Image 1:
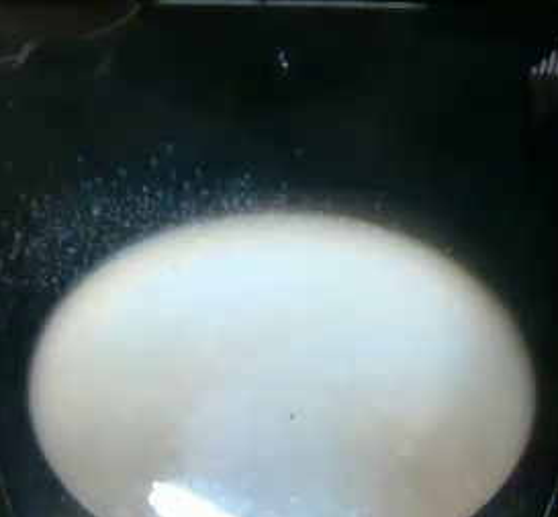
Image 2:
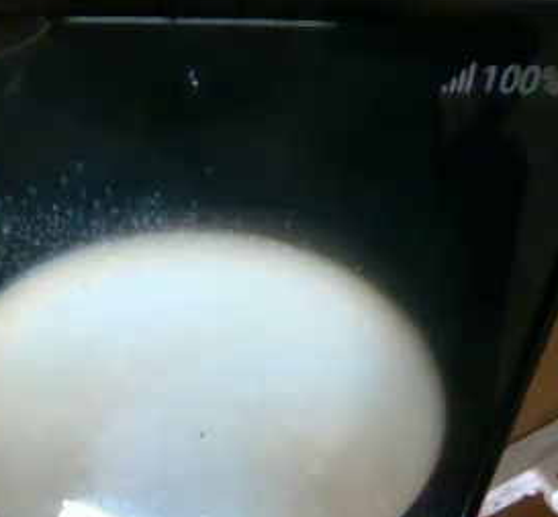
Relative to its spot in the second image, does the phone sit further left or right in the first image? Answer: right
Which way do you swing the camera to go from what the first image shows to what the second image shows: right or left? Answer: right
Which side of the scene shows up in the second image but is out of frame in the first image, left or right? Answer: right
